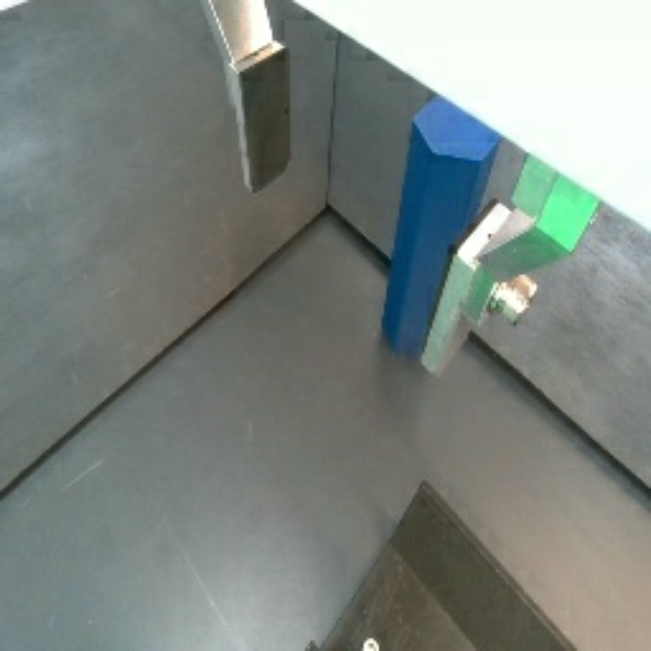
> Camera-to-surface at column 456, row 179 range (mm)? Return JSON.
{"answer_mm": 224}
> Camera-to-surface at column 283, row 504 range (mm)? Return JSON.
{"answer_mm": 282}
> Camera-to-surface at column 209, row 326 range (mm)? Return JSON.
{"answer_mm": 352}
> Camera-to-surface at column 197, row 250 range (mm)? Return JSON.
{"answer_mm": 342}
> Camera-to-surface at column 100, row 593 range (mm)? Return JSON.
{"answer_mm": 256}
> Camera-to-surface at column 614, row 364 range (mm)? Return JSON.
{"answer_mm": 285}
> From where this photo was taken, how far away is the surface at column 102, row 614 (mm)? Return JSON.
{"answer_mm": 251}
> what's the real distance the surface at column 283, row 504 to the surface at column 100, row 593
[mm] Return JSON.
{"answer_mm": 125}
